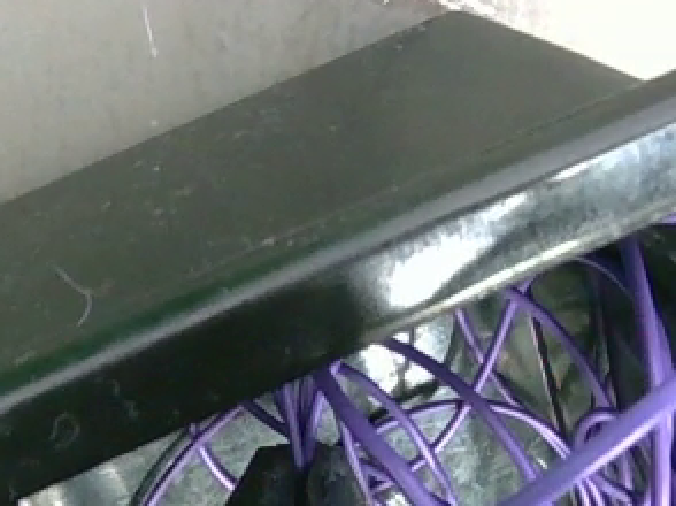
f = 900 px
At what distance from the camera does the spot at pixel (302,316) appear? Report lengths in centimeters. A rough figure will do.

7 cm

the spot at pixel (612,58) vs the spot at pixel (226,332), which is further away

the spot at pixel (612,58)

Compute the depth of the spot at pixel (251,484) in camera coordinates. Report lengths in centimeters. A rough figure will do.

12 cm

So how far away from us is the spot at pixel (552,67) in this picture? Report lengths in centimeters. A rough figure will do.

10 cm

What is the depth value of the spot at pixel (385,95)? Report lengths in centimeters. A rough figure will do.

11 cm

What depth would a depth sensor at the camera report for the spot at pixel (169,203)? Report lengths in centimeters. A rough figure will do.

11 cm

